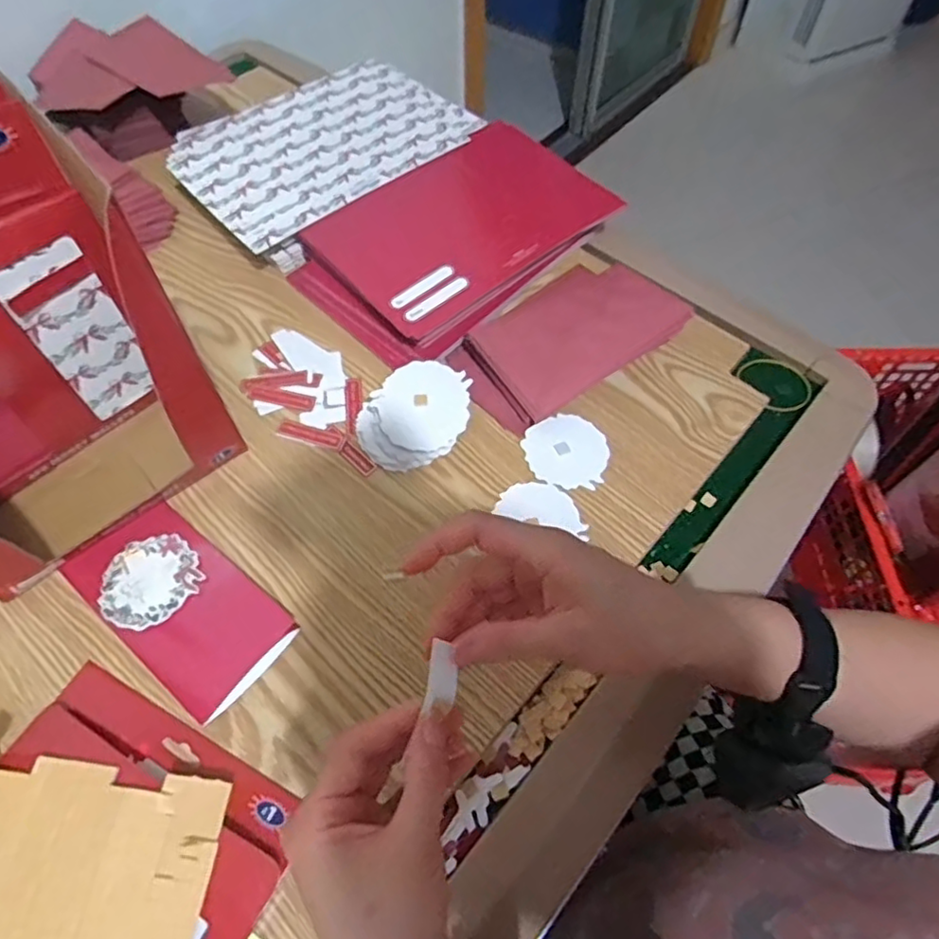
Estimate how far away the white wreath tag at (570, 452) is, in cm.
51.2
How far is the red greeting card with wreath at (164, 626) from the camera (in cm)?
44.2
